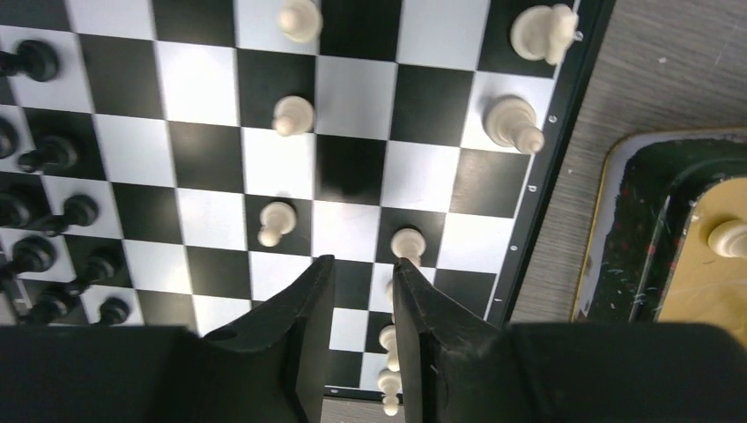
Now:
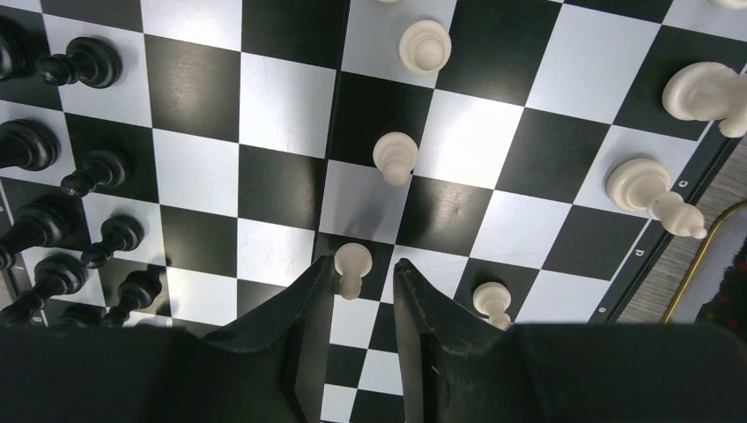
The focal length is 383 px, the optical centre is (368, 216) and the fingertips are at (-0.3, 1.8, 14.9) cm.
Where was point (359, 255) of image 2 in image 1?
[281, 212]
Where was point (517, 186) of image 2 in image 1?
[407, 135]
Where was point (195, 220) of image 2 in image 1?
[140, 194]
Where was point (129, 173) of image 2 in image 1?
[82, 156]
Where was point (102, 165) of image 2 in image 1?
[54, 147]
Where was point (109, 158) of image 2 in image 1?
[60, 142]
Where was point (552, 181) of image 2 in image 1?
[437, 127]
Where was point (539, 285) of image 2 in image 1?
[450, 228]
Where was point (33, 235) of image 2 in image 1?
[3, 215]
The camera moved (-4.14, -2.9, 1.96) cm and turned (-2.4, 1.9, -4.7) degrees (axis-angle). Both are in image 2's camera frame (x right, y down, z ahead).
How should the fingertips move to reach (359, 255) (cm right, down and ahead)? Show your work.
Match in image 1: (281, 212)
Lens distortion: small
With the camera's turn undone = (281, 212) rotated by (2.4, -1.9, 4.7) degrees = (269, 188)
Parallax in x = 269 - 359 = -90 px
Pixels from centre = 269 - 368 = -99 px
Depth = (focal length * move right - pixels from centre * move ahead) / parallax = (383 * (-4.14) - (-99) * 1.96) / (-90) = (-1585.62 - (-194.04)) / (-90) = -1391.58 / (-90) = 15.5 cm
Right of the camera = (x - centre x) * depth / focal length = (359 - 368) * 15.5 / 383 = -0.4 cm
Down from the camera = (y - centre y) * depth / focal length = (255 - 216) * 15.5 / 383 = 1.6 cm
Offset = (right, down, depth) - fingertips = (-0.4, 1.6, 15.5) - (-0.3, 1.8, 14.9) = (-0.1, -0.2, 0.6) cm
Would the fingertips close on that exact spot? maybe
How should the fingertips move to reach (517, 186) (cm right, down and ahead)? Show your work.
Match in image 1: (407, 135)
Lens distortion: small
With the camera's turn undone = (407, 135) rotated by (2.4, -1.9, 4.7) degrees = (402, 121)
Parallax in x = 402 - 517 = -115 px
Pixels from centre = 402 - 368 = 34 px
Depth = (focal length * move right - pixels from centre * move ahead) / parallax = (383 * (-4.14) - 34 * 1.96) / (-115) = (-1585.62 - 66.64) / (-115) = -1652.26 / (-115) = 14.4 cm
Right of the camera = (x - centre x) * depth / focal length = (517 - 368) * 14.4 / 383 = 5.6 cm
Down from the camera = (y - centre y) * depth / focal length = (186 - 216) * 14.4 / 383 = -1.1 cm
Offset = (right, down, depth) - fingertips = (5.6, -1.1, 14.4) - (-0.3, 1.8, 14.9) = (5.9, -2.9, -0.5) cm
Would the fingertips close on that exact spot? no
